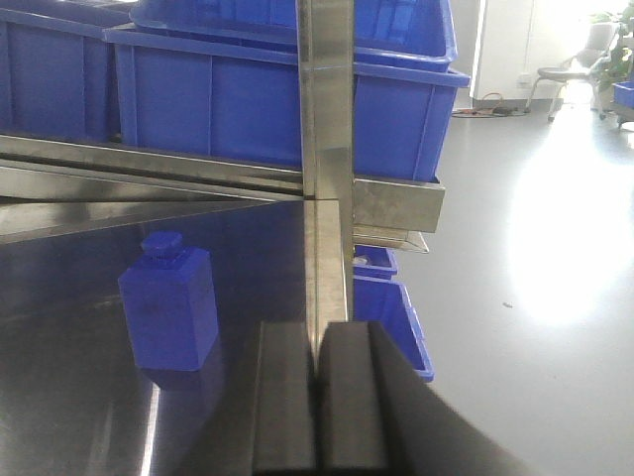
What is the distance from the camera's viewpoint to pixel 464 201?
7.988 feet

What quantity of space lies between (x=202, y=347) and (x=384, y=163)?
0.410 m

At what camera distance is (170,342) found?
1.031 ft

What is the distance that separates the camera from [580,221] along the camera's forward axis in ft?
7.067

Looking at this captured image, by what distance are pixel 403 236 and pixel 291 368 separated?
60.4 cm

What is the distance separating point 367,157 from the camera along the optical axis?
659 mm

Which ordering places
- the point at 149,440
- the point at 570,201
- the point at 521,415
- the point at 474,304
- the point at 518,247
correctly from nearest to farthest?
1. the point at 149,440
2. the point at 521,415
3. the point at 474,304
4. the point at 518,247
5. the point at 570,201

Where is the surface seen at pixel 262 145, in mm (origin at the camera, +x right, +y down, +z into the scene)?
(-74, -103, 661)

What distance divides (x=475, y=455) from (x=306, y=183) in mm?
547

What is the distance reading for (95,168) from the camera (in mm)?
647

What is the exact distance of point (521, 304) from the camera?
1.621 meters

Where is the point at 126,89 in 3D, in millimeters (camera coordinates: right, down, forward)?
(-246, -170, 638)

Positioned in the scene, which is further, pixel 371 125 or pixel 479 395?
pixel 479 395

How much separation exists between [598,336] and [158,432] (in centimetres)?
151.4

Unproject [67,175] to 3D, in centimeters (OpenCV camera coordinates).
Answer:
(-31.3, -5.8, 62.0)

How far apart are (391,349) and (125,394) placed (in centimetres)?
25.7

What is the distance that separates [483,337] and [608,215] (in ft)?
3.693

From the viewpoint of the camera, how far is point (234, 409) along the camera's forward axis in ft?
0.279

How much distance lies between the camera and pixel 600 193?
242.0cm

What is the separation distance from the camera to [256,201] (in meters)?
0.629

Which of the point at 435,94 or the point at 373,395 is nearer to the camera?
the point at 373,395

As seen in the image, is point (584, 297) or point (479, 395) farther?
point (584, 297)

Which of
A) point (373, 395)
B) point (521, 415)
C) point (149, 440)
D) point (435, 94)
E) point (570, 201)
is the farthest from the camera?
point (570, 201)
